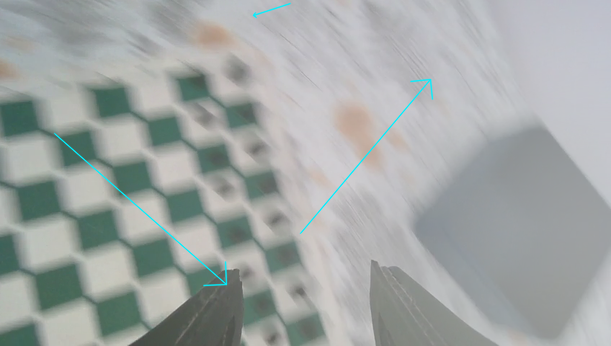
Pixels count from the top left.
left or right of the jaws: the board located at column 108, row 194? Left
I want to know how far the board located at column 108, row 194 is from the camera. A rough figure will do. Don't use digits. Two hundred seventy-four millimetres
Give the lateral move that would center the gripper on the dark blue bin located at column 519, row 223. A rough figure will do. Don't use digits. Right by two hundred sixty-five millimetres
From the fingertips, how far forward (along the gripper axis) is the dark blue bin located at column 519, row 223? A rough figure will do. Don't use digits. Two hundred sixty-seven millimetres
